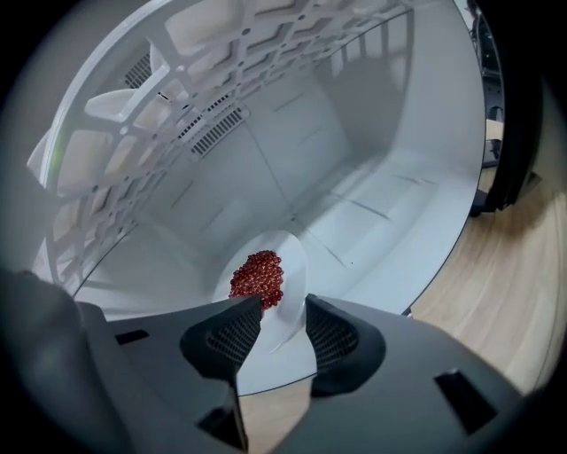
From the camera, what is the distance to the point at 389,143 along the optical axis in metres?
0.138

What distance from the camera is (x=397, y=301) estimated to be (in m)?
0.074

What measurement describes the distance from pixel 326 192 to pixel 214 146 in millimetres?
174

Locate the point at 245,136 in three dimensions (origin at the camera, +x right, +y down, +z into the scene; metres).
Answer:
(-0.051, -0.127, 0.158)

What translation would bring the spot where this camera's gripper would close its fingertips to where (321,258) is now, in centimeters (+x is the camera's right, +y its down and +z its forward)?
(4.7, -2.2, 3.0)

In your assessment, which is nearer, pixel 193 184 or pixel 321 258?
pixel 321 258

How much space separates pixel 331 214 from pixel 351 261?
0.231ft

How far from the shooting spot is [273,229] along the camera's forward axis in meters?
0.216

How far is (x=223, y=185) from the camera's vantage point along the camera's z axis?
17.8 centimetres

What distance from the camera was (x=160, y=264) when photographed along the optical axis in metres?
0.143

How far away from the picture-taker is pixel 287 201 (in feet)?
0.725

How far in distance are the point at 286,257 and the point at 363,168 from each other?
0.587ft

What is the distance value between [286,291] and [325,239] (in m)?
0.071

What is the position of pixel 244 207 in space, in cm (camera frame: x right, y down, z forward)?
(-6.1, -3.3, 20.2)

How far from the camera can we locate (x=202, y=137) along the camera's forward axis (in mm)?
142

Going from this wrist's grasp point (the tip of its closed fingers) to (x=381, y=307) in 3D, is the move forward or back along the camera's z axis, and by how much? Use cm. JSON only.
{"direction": "back", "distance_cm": 2.8}

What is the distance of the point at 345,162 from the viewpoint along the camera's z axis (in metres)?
0.210

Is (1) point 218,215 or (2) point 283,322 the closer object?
(2) point 283,322

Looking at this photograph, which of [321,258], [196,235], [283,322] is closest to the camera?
[283,322]

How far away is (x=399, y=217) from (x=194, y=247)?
0.926ft

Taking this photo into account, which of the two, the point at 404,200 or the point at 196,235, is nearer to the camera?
the point at 404,200

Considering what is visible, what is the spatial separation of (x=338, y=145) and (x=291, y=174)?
0.102 metres

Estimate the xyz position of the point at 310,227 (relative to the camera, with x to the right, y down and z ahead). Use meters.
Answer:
(0.036, -0.002, 0.173)

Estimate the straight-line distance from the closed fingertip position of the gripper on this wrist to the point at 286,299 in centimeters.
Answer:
3.2

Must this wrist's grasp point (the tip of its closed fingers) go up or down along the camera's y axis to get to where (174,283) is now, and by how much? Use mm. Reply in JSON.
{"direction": "down", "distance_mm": 21}

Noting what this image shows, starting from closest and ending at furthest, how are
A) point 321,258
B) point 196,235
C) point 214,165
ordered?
point 321,258, point 214,165, point 196,235

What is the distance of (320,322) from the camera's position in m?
0.081
